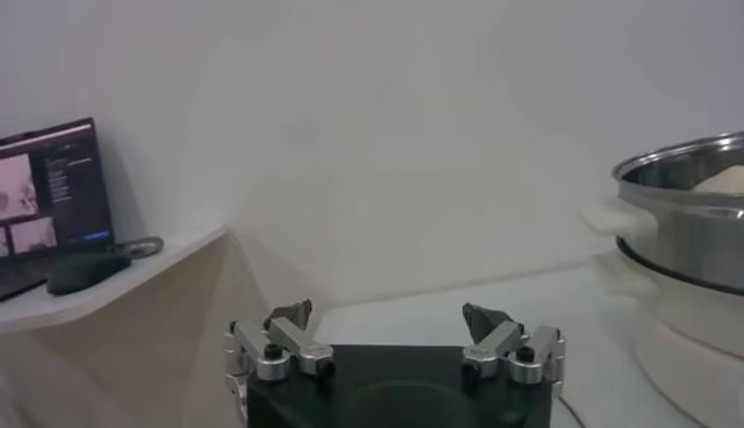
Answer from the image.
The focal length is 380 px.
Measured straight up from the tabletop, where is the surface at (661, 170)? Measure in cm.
Its height is 19.1 centimetres.

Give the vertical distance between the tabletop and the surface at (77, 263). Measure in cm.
Its height is 23.6 centimetres.

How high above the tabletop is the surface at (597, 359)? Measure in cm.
It's 0.0 centimetres up.

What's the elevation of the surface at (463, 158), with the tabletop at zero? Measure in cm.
Its height is 22.7 centimetres.

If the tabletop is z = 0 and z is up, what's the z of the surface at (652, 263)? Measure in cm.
It's 14.2 centimetres up.

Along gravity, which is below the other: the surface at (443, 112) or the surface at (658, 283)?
It's the surface at (658, 283).

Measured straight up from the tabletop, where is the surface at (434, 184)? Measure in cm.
It's 19.3 centimetres up.

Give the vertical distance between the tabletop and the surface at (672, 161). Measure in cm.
Its height is 19.7 centimetres.

